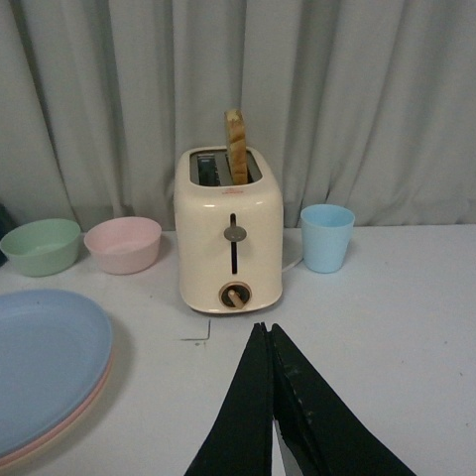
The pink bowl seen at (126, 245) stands 4.2cm high.
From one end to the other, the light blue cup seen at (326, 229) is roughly 10.3cm.
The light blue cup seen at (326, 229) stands 8.2cm high.
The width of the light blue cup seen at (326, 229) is 6.5cm.
